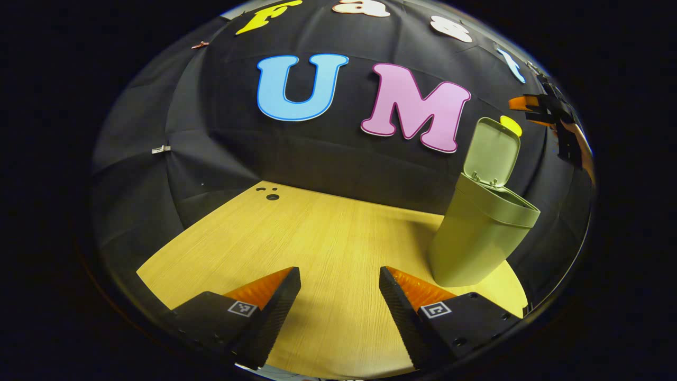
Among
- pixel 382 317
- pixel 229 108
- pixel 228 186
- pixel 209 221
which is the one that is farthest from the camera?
pixel 228 186

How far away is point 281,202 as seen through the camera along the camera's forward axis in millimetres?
635

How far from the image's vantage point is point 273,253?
39.0cm

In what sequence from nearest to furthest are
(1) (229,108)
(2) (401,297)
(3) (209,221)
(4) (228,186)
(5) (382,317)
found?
(2) (401,297) < (5) (382,317) < (3) (209,221) < (1) (229,108) < (4) (228,186)

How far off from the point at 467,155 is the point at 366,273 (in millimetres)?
434

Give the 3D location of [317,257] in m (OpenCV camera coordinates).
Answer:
(-0.055, 0.179, 0.409)

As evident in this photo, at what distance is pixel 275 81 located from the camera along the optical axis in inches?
16.88

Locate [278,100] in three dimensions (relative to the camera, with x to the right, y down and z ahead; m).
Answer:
(-0.209, -0.376, 0.473)

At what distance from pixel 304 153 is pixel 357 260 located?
0.458 m

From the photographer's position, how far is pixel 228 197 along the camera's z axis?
0.702m

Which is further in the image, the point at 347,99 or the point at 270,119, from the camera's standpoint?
the point at 270,119

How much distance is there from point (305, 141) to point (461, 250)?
0.610 metres

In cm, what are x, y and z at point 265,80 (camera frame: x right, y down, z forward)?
(-25.9, -46.9, 42.4)

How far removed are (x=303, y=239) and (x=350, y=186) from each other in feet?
1.047

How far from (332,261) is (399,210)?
45.0 cm

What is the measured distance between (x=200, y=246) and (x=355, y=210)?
0.569m

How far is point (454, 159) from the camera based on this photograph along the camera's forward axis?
50.8 cm

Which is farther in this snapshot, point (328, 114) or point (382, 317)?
point (328, 114)

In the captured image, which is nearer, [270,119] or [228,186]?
[270,119]

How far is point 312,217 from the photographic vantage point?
0.579 metres

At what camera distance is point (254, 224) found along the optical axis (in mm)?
487

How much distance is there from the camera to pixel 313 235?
490mm

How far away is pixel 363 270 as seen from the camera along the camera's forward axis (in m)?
0.388
